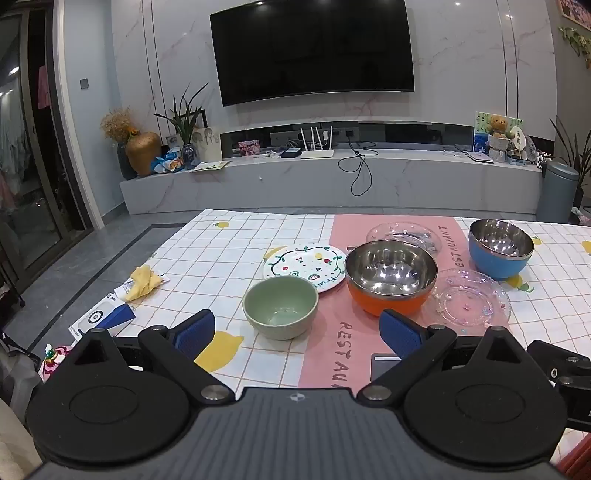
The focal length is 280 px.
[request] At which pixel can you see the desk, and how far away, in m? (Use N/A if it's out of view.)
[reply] (229, 251), 0.6 m
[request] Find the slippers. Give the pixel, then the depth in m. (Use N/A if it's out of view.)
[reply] N/A
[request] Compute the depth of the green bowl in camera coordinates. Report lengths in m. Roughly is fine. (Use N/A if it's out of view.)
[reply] ~0.4 m
